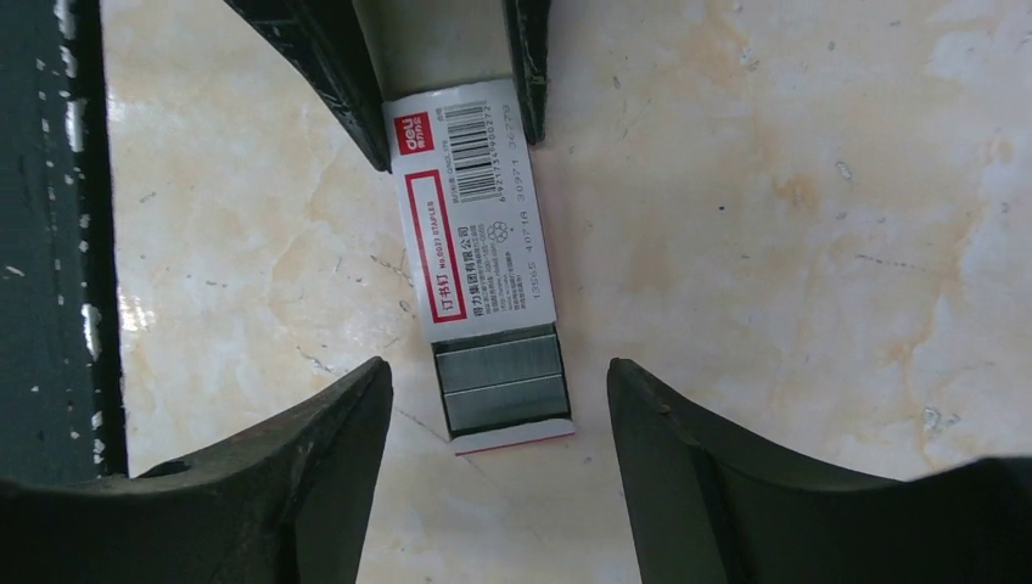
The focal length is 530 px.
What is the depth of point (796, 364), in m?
0.165
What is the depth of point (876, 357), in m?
0.163
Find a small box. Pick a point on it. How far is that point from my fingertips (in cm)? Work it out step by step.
Where the fingertips would meet: pixel (502, 368), depth: about 14.9 cm
Small box: pixel (460, 158), depth: about 15.2 cm
Forward = object depth - fingertip depth = 15.2 - 14.9 = 0.3 cm
Right of the fingertips: about -1.2 cm
Down from the fingertips: about -6.0 cm
Total distance = sqrt(forward^2 + right^2 + down^2) = sqrt(0.3^2 + (-1.2)^2 + (-6.0)^2) = 6.1 cm
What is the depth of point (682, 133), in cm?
15.2
